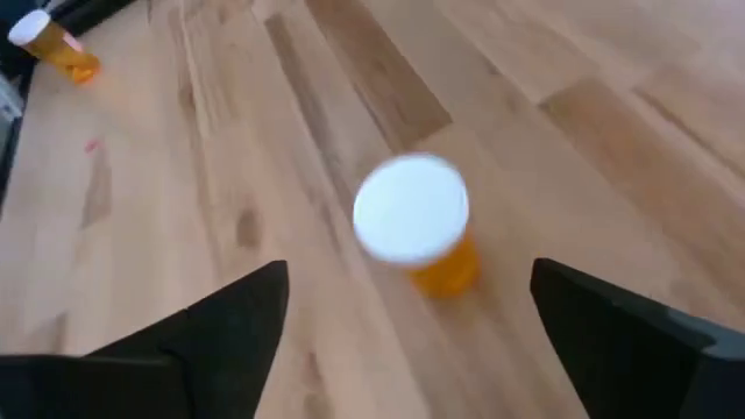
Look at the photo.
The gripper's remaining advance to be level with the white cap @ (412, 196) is 45 millimetres.
